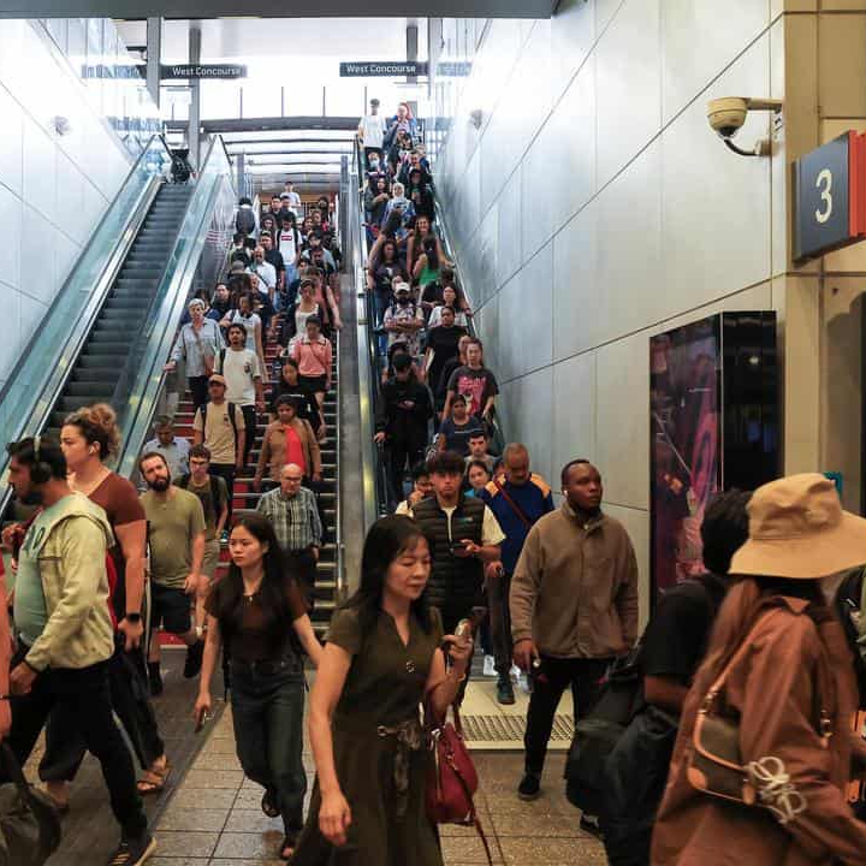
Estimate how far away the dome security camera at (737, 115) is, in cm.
571.9
